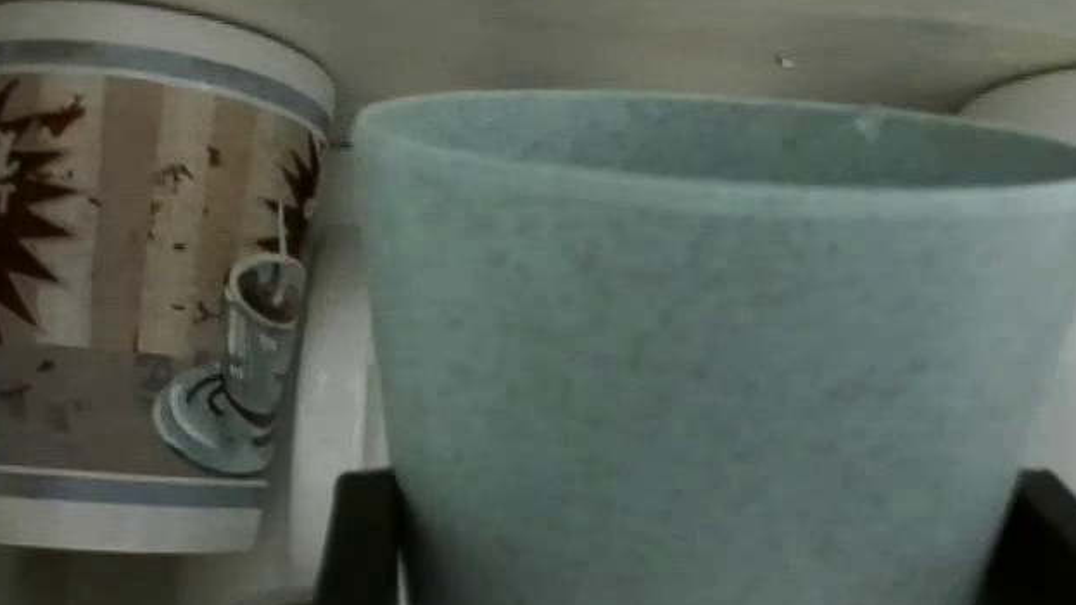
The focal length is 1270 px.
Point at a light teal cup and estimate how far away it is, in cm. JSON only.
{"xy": [731, 298], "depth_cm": 11.5}
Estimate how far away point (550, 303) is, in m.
0.121
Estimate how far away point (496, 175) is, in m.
0.119
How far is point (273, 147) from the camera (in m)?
0.281
